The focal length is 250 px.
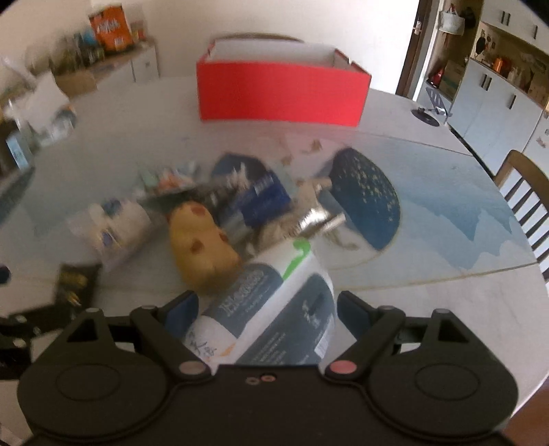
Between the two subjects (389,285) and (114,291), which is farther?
(389,285)

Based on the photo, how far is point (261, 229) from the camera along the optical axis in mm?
228

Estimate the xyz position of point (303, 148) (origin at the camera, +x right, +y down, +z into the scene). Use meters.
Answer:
(0.051, -0.128, 0.361)

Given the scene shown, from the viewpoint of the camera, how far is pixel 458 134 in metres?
1.951

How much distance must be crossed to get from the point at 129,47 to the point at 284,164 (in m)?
1.038

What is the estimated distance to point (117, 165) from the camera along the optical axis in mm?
320

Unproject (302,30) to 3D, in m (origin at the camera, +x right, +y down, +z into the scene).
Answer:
(0.162, -0.976, 0.925)

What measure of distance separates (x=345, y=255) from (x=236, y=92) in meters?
0.295

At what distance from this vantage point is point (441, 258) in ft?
0.832

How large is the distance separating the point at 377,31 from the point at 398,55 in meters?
0.183

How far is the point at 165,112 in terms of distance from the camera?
16.67 inches

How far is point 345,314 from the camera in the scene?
11.7cm

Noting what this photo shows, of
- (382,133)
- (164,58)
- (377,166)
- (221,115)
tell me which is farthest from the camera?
(164,58)

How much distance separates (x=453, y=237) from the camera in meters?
0.276

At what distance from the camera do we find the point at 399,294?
22.4 cm

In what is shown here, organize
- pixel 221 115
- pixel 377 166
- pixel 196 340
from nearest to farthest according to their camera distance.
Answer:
1. pixel 196 340
2. pixel 377 166
3. pixel 221 115

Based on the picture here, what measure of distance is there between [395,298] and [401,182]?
19.0 cm

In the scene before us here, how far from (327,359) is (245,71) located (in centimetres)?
38.1

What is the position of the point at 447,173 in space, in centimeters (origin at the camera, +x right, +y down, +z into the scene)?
(32.2, -11.0, 36.9)

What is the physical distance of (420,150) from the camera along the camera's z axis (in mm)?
402

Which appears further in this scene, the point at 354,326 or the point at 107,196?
the point at 107,196

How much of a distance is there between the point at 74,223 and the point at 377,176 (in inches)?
16.08

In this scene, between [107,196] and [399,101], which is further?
[399,101]
